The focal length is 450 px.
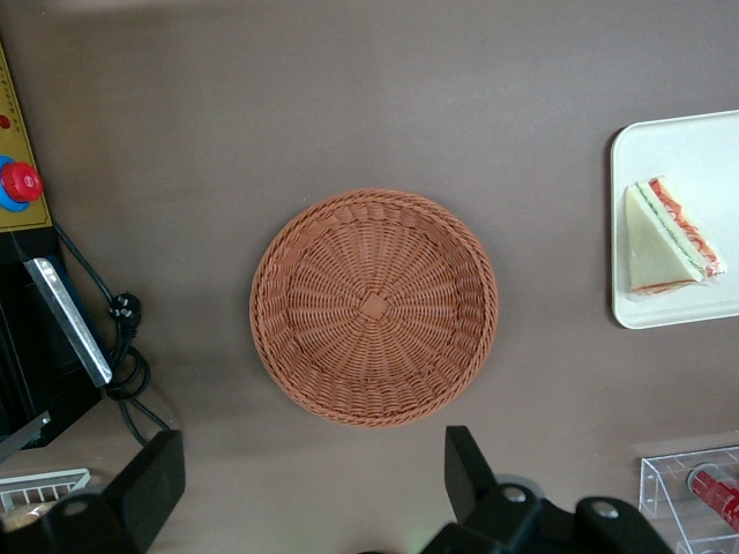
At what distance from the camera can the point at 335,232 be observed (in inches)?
21.49

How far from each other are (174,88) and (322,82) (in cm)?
17.3

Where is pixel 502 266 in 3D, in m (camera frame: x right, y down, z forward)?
(0.169, -0.022, 0.581)

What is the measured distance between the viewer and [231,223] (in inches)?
21.87

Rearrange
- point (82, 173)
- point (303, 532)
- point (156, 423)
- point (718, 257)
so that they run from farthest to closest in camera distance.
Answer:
point (303, 532) → point (156, 423) → point (82, 173) → point (718, 257)

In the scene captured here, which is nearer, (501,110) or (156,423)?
(501,110)

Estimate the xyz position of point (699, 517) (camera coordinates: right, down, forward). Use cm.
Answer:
(49.0, 35.2, 67.0)

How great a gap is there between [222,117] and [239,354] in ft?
0.980

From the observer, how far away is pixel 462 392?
0.616 m

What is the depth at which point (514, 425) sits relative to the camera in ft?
2.063

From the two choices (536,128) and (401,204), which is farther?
(536,128)

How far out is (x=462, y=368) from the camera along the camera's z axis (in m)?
0.562

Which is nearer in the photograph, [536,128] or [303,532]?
[536,128]

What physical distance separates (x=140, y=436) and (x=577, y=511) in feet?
2.109

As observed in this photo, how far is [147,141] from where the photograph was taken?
0.532 m

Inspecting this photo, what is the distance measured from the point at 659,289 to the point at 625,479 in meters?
0.298

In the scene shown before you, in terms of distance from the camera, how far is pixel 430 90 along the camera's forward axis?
532 mm

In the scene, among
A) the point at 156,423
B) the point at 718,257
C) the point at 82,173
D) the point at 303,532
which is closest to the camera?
the point at 718,257

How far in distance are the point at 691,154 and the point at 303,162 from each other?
48.3 cm

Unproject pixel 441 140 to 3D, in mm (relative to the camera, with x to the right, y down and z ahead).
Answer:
(84, -174, 544)

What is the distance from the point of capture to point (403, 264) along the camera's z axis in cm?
56.3

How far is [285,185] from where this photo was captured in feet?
1.799

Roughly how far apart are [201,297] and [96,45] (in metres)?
0.312
